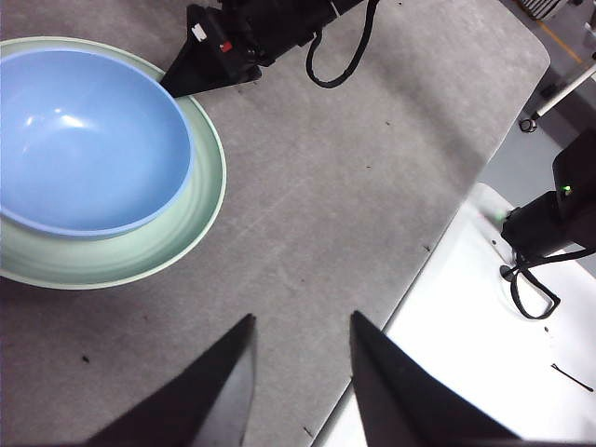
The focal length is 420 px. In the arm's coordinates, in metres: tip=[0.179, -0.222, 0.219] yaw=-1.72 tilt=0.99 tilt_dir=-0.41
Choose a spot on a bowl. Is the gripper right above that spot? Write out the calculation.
Bowl: at (84, 140)
Where the gripper would land: (197, 425)
Offset right in the image ≈ -0.112 m
Offset up in the image ≈ 0.178 m
Image right, in the arm's axes = (cos(yaw), sin(yaw)) = (cos(-1.72), sin(-1.72)) = (-0.149, -0.989)
Image up, in the arm's axes = (-sin(yaw), cos(yaw)) = (0.989, -0.149)
Move = offset right × image right + offset up × image up = -0.112 × (-0.149, -0.989) + 0.178 × (0.989, -0.149) = (0.193, 0.084) m
Target = tip + move = (0.179, -0.222) + (0.193, 0.084) = (0.372, -0.138) m
Length of the move = √(0.193² + 0.084²) = 0.210 m
Lined up (within 0.02 m)? 0.210 ≥ 0.02, so no
